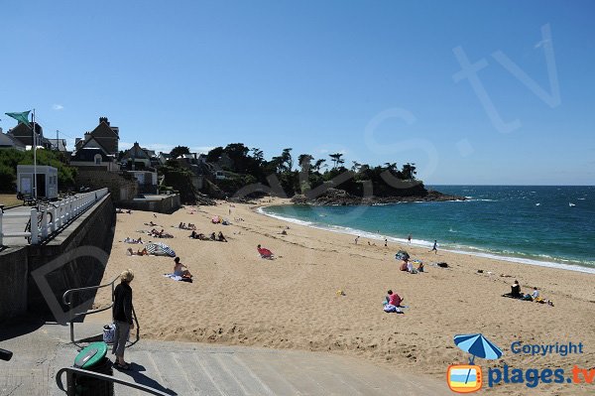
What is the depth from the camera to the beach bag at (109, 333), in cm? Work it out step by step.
Opposite edges: (109, 323), (108, 344)
Real size across the view ≈ 33.4 cm
Apparent size = √((109 - 108)² + (344 - 323)²) = 21 px
Focal length ≈ 430 px
Depth = focal length · real size / apparent size = 430 · 33.4 / 21 = 683.9 cm
